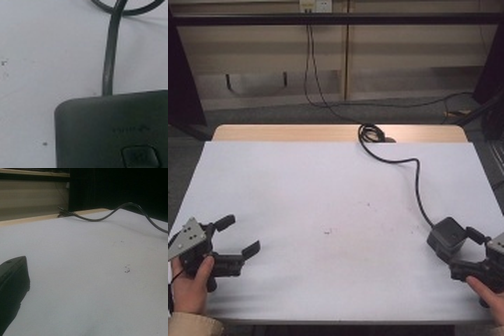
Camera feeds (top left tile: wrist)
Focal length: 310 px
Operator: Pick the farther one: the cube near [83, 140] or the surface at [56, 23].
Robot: surface at [56, 23]
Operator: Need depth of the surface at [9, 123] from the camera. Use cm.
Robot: 21.9
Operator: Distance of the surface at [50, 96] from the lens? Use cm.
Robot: 24.5
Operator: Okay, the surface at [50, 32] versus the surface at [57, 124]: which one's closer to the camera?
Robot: surface at [57, 124]
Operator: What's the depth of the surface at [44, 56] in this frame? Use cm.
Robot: 30.0
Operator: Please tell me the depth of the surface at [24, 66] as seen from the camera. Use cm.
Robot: 28.7
